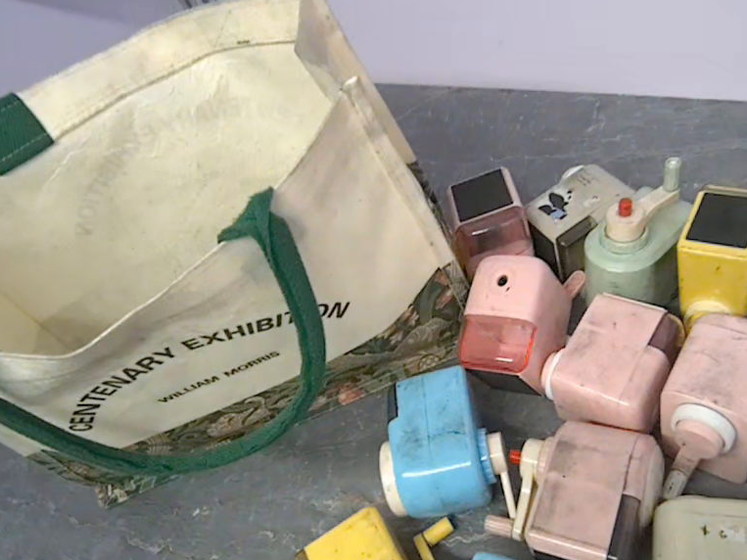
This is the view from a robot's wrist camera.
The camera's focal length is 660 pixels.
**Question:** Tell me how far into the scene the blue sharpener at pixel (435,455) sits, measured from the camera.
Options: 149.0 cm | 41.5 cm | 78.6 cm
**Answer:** 41.5 cm

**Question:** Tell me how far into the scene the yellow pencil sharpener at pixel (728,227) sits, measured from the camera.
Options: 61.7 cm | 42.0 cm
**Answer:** 42.0 cm

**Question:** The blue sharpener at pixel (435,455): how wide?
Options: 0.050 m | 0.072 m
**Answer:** 0.072 m

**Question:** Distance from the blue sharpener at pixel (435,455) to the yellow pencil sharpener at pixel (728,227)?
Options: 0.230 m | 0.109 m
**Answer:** 0.230 m

